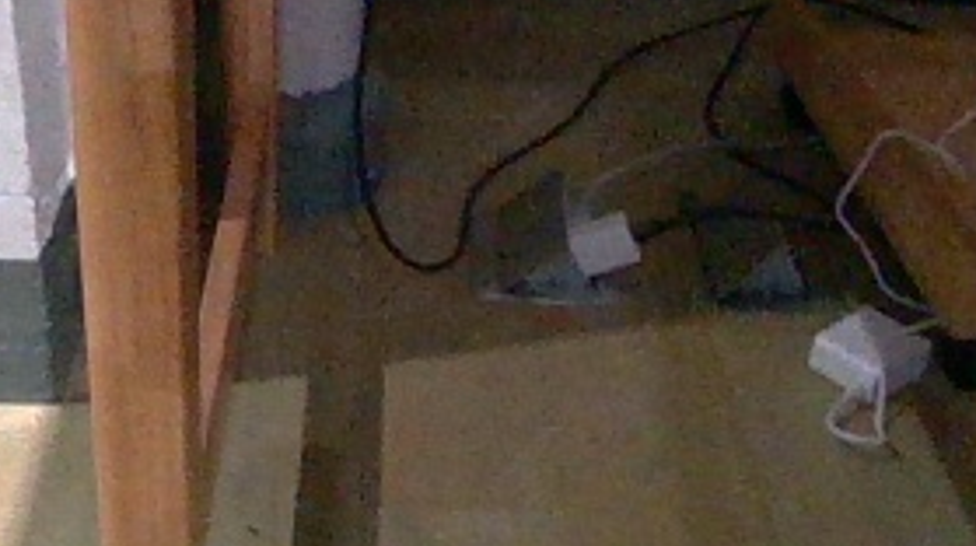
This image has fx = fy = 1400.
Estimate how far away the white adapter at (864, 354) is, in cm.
87.3
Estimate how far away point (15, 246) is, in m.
0.809
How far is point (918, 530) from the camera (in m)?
0.814
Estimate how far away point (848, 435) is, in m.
0.884
